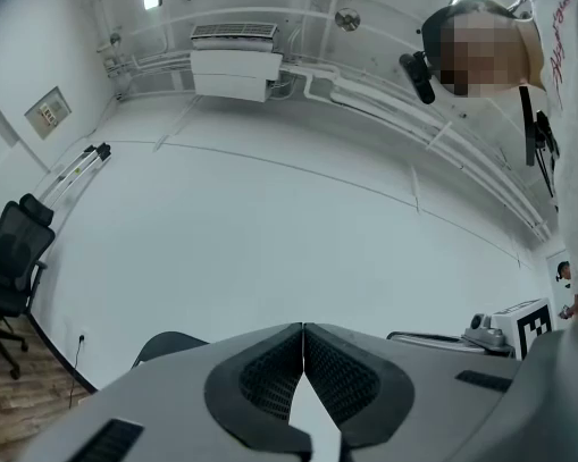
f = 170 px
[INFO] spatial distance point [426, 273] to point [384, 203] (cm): 68.7
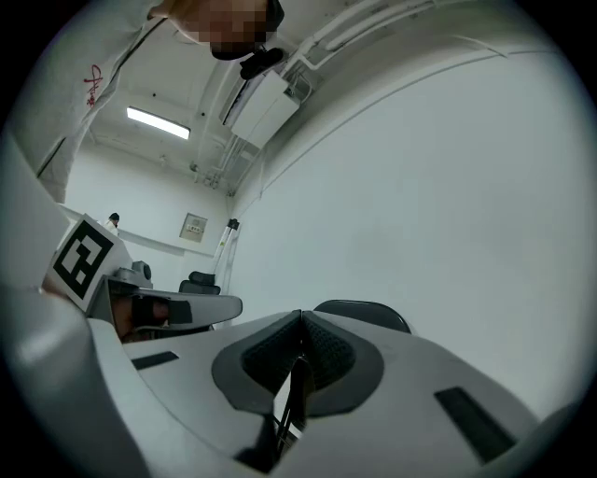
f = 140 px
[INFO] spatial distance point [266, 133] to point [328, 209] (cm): 158.6
